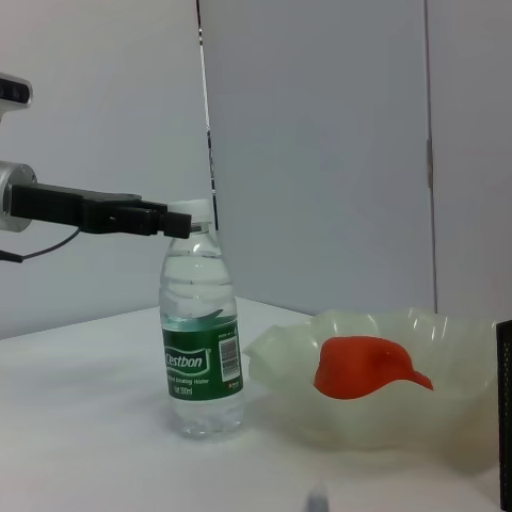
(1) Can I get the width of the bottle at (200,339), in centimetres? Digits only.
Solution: 5.8
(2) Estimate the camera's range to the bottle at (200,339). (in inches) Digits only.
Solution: 18.6
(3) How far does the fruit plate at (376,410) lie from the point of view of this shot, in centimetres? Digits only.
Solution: 42.4
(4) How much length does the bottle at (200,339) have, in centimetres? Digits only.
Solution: 17.4
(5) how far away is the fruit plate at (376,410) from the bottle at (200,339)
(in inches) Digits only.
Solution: 5.1
